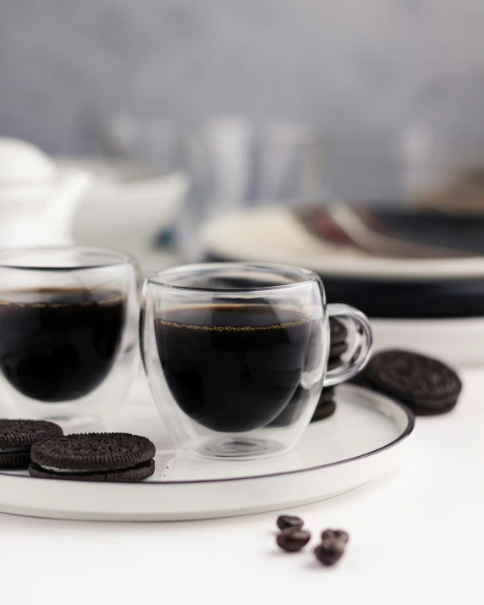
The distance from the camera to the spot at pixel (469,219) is 89.6 cm.
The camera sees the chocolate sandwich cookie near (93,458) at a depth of 47.4 cm.
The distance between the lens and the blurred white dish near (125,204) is 84.3 cm.
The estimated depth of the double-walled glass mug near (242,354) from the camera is 50.4 cm.
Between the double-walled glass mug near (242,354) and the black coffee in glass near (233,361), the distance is 0.4 cm.
